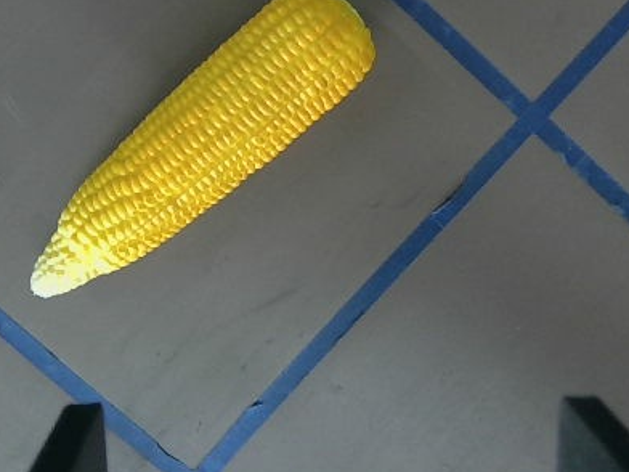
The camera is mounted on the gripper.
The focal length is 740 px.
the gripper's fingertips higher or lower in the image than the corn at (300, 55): lower
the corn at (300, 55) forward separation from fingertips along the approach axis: 15 cm
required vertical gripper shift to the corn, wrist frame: up 8 cm
